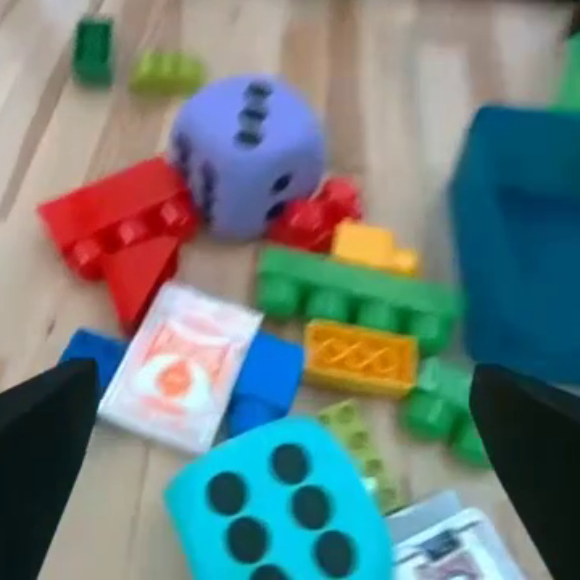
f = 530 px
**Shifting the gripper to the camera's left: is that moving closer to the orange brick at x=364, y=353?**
no

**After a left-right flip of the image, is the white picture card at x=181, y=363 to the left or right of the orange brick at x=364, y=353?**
right

